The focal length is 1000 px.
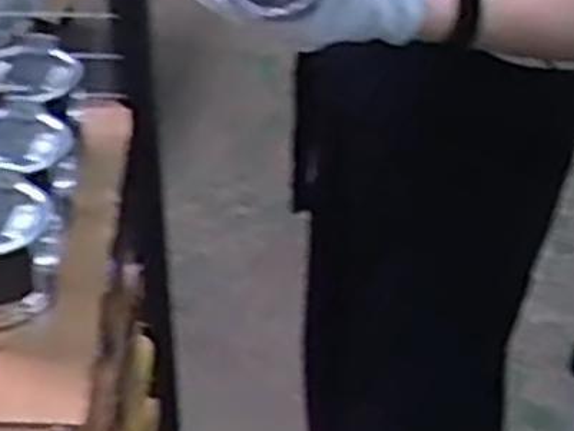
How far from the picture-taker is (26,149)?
838 mm

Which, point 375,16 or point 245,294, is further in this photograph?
point 245,294

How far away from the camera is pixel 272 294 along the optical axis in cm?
190.2

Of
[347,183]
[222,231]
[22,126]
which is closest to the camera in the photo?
[22,126]

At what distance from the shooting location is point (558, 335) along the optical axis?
1.97 m

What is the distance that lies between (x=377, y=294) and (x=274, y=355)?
0.55 meters

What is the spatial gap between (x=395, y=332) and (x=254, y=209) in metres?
0.86

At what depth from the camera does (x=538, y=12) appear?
82.4 cm

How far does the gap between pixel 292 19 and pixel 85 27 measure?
1.055 ft

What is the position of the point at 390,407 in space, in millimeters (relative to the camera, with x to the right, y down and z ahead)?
(147, 277, 1466)

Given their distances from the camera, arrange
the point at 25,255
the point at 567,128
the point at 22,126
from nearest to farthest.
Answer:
the point at 25,255 < the point at 22,126 < the point at 567,128

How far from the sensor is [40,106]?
2.796ft

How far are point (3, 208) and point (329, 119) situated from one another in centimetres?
46.3

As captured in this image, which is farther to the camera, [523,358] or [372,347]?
[523,358]

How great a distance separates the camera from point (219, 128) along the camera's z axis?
87.98 inches

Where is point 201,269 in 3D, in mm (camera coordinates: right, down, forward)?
(-163, 103, 1886)

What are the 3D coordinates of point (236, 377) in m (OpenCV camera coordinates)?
(-0.092, 0.294, 1.822)

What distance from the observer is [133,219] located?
1134mm

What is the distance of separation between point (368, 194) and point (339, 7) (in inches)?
18.73

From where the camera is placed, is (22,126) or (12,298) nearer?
(12,298)

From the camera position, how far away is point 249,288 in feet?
6.22

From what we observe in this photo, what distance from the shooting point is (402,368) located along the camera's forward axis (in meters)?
1.43

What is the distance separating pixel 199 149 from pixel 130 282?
108.0 cm
